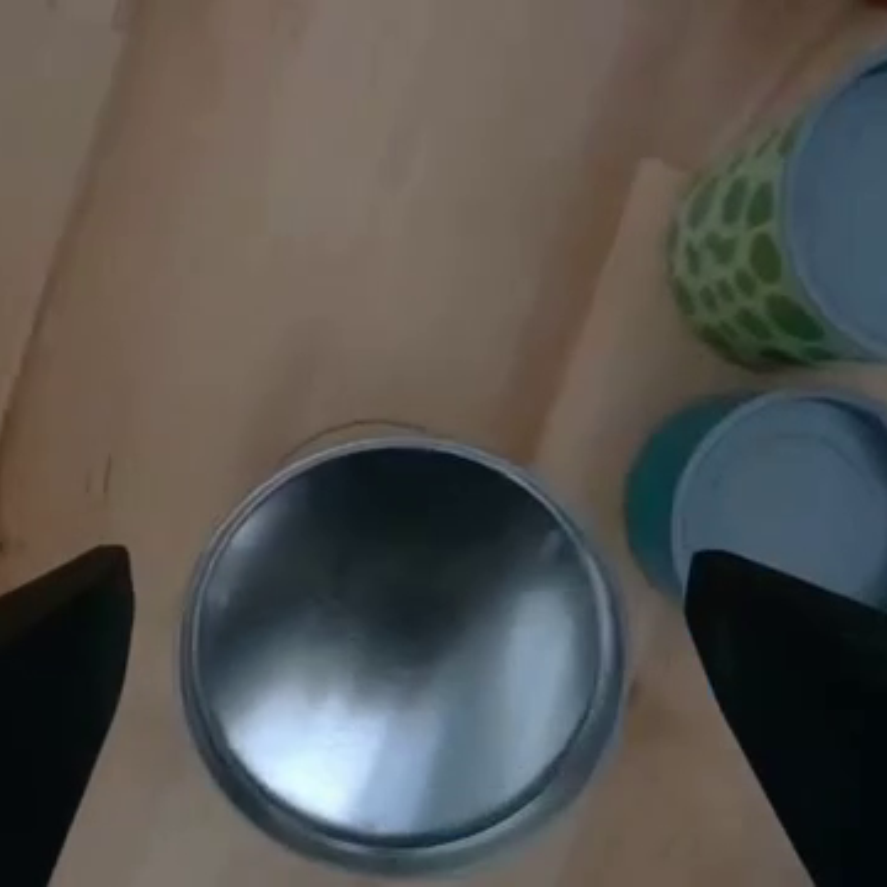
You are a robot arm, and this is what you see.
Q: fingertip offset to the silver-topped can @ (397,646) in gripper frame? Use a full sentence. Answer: From the current fingertip position, the silver-topped can @ (397,646) is reached by moving 3 millimeters left, 12 millimeters down and 4 millimeters forward.
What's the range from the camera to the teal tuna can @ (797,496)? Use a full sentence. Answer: As far as I can tell, the teal tuna can @ (797,496) is 192 millimeters from the camera.
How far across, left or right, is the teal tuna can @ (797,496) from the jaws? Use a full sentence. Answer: To line the gripper up with the teal tuna can @ (797,496), it needs to move 97 millimeters right.
